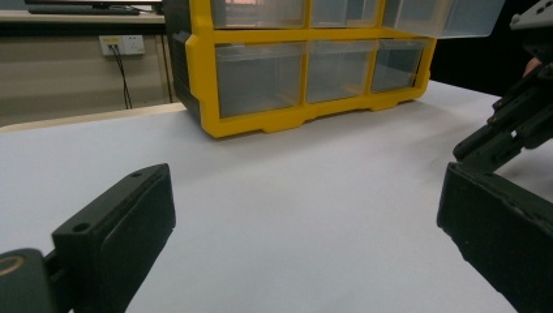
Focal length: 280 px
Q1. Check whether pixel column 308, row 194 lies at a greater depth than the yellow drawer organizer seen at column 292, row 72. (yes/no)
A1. no

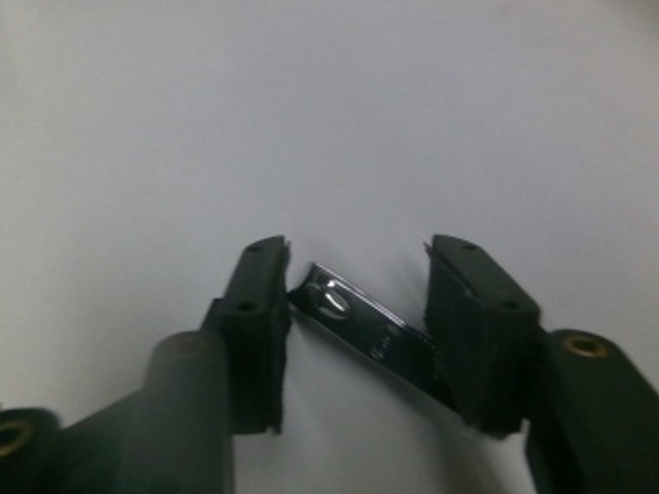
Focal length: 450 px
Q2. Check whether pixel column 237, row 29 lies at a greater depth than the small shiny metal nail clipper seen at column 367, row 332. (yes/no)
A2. yes

